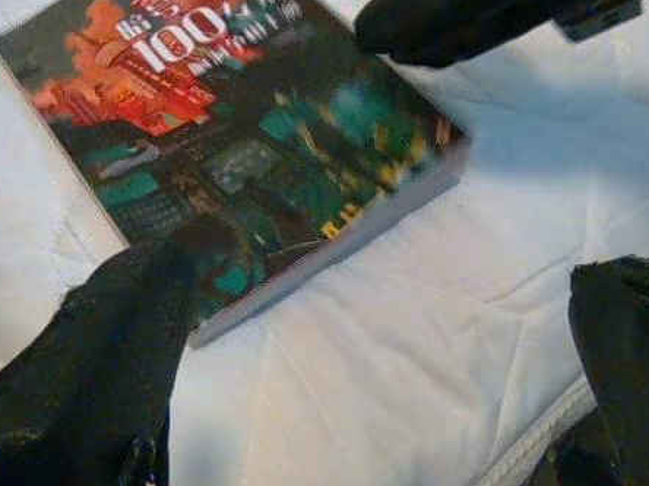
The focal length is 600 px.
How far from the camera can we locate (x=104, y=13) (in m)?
0.31

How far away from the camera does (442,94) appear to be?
0.31 meters

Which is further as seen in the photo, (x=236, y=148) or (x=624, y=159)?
(x=624, y=159)

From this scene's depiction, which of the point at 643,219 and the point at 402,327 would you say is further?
the point at 643,219

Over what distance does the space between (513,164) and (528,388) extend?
0.11 metres

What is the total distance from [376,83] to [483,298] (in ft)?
0.38

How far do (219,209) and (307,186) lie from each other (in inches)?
1.56

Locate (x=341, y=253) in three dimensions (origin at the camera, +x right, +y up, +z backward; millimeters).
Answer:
(7, -5, -259)

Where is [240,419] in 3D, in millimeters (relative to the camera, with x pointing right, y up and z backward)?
(-32, -67, -228)

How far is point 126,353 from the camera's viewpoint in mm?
74

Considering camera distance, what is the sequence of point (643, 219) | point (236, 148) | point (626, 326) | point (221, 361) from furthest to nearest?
point (643, 219), point (236, 148), point (221, 361), point (626, 326)

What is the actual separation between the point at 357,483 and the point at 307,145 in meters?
0.15

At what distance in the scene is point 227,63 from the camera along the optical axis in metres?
0.29

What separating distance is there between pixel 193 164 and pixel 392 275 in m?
0.10

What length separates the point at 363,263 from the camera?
26.1cm

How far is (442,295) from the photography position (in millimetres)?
264

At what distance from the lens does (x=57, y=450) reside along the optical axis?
61mm

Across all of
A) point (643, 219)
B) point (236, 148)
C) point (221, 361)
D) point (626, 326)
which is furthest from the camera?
point (643, 219)

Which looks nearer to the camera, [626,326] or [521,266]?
[626,326]

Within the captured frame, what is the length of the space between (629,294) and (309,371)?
0.17 metres

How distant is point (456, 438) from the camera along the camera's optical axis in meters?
0.26

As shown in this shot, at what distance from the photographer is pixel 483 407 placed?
26.4cm

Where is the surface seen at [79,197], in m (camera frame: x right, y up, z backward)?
(-0.108, 0.020, -0.265)
